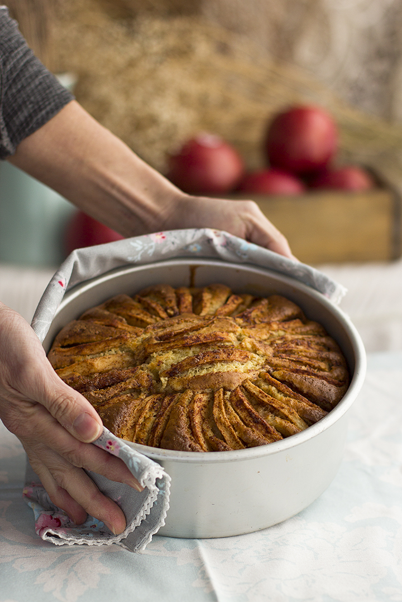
range to the floral print towel at pixel (x=121, y=494): 19.5 inches
pixel (x=11, y=91) compared to the metal baking tin at pixel (x=253, y=468), nearer: the metal baking tin at pixel (x=253, y=468)
Euclidean the baked apple cake at pixel (x=202, y=368)–the metal baking tin at pixel (x=253, y=468): 3.6 inches
